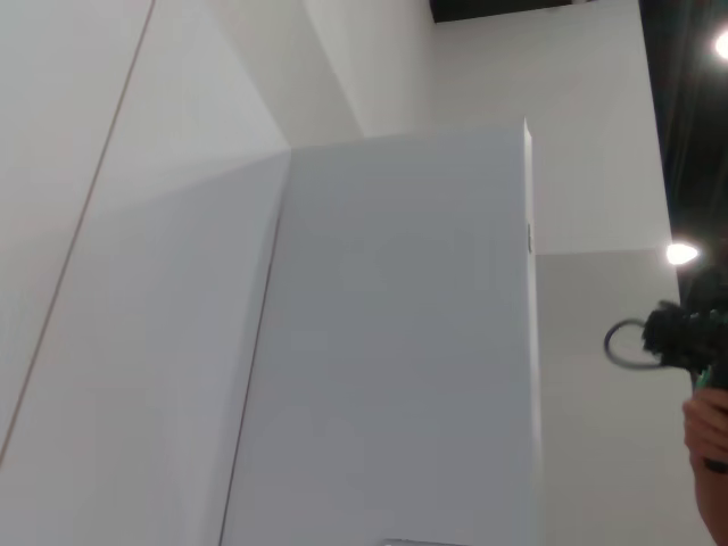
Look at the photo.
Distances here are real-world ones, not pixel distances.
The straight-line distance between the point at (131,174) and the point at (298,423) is 38.7 cm.
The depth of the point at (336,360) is 94.6 cm.
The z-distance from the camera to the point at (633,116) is 208.2 cm.
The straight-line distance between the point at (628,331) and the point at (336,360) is 108.9 cm.
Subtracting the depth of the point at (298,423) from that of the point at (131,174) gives -17.2 cm.
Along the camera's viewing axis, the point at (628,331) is 176.7 cm out.
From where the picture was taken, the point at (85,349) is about 66.6 cm away.
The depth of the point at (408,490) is 82.8 cm.
